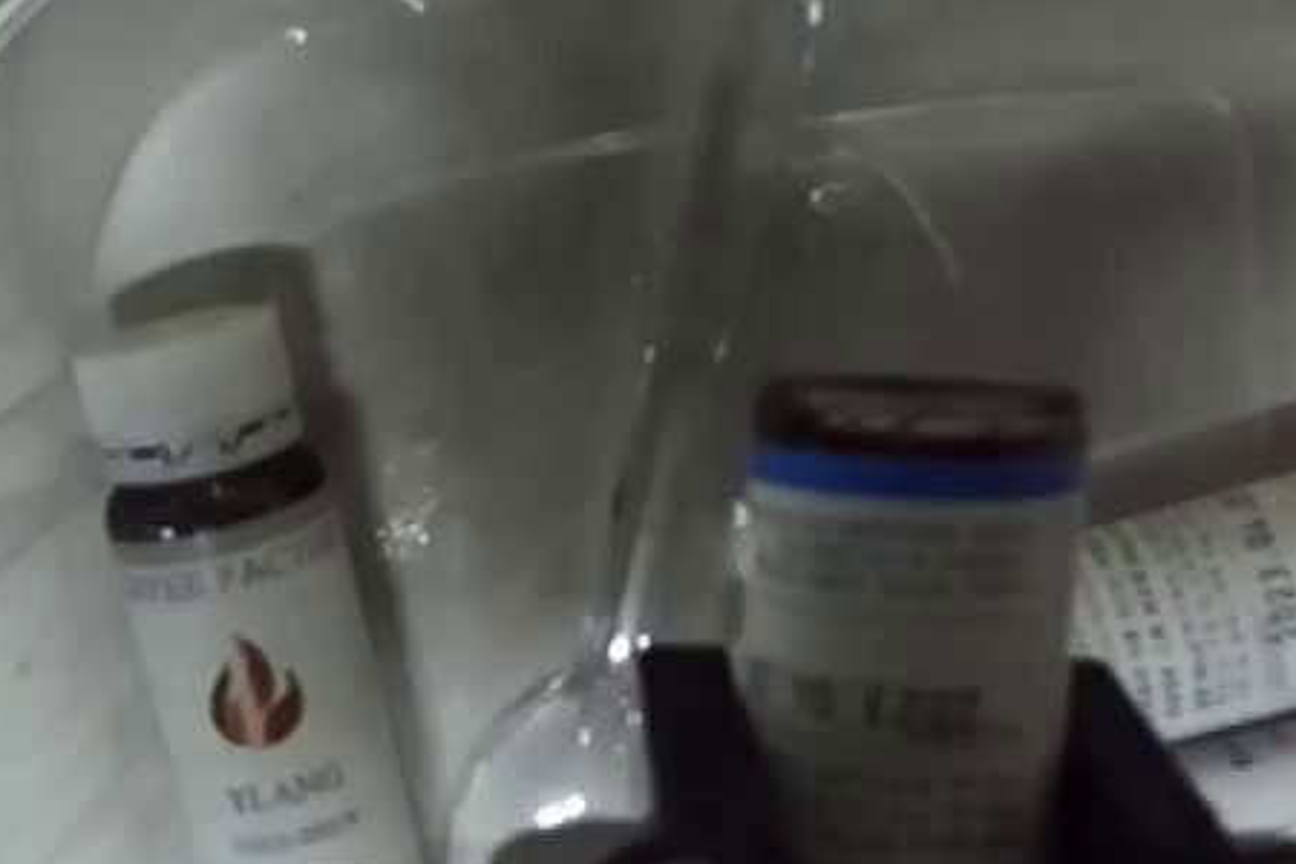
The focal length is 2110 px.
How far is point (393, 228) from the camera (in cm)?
22.7
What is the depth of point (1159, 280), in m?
0.229
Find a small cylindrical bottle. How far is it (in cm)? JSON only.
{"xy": [228, 537], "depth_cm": 21.3}
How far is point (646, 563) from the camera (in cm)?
23.6
